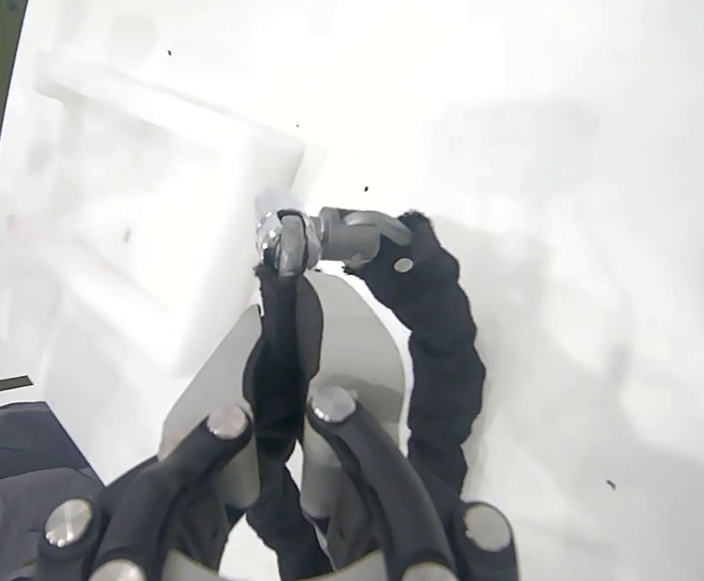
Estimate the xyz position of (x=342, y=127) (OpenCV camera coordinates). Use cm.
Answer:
(-0.6, -9.1, 24.2)

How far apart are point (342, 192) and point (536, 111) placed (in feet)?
0.324

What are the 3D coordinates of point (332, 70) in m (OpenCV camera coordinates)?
(-0.011, -0.125, 0.244)

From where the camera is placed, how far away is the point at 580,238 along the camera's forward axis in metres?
0.195

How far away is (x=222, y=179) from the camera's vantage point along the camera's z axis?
0.736 ft

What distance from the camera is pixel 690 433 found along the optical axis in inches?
7.03

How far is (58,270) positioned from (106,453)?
0.599ft

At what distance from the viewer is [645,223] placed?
7.30 inches

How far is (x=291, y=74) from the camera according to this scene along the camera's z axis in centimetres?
25.5

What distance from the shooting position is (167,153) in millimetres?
288

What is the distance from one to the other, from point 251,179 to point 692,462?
0.764ft

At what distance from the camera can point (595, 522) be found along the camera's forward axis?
19.2 centimetres

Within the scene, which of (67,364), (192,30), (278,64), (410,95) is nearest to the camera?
(410,95)

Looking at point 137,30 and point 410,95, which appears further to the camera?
point 137,30

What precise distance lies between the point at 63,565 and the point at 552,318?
0.198 meters

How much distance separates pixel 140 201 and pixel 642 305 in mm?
309

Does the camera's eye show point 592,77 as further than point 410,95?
No

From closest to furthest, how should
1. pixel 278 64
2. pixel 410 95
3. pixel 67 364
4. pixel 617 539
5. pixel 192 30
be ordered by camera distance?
pixel 617 539
pixel 410 95
pixel 278 64
pixel 192 30
pixel 67 364

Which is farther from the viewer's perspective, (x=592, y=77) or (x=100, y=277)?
(x=100, y=277)

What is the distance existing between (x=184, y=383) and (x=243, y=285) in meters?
0.107

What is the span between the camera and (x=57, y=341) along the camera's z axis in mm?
392

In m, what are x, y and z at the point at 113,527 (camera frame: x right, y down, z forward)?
(-0.038, 0.038, 0.059)

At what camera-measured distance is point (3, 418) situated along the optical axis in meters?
0.863
